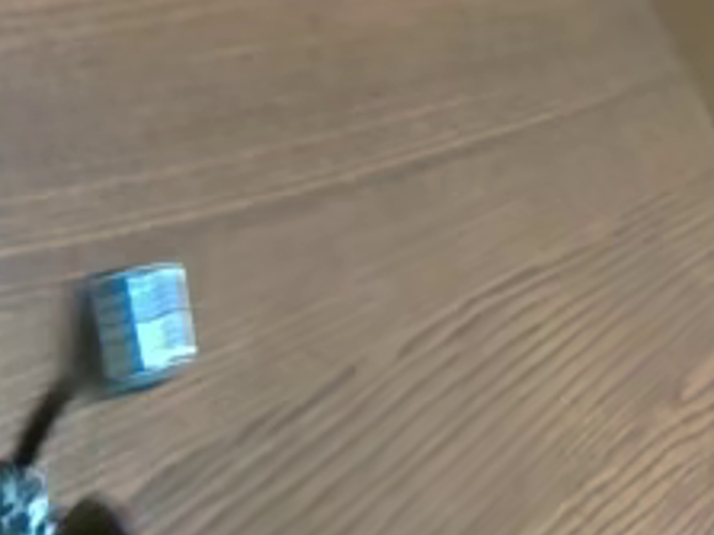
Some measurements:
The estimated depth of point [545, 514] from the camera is 567 mm.
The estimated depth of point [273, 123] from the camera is 549 mm.
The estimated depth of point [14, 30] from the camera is 474 mm.
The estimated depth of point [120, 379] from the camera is 445 mm.
